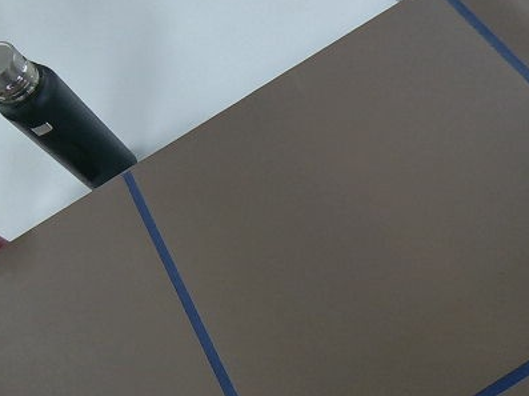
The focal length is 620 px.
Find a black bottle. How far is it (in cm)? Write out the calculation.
Location: (31, 95)
Edges: (28, 136), (72, 92)
Span in pixels = sqrt((72 - 28)^2 + (136 - 92)^2) = 62 px
True span ≈ 6.5 cm
Distance = focal length * true span / span in pixels = 620 * 6.5 / 62 = 65.0 cm
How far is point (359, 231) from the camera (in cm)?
58.8
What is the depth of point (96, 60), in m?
0.900
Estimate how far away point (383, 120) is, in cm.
62.9
